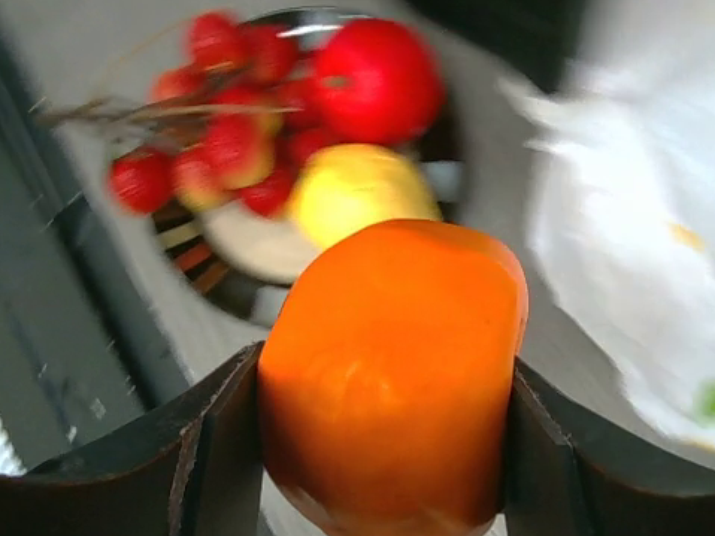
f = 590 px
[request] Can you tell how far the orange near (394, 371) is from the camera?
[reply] 11.2 centimeters.
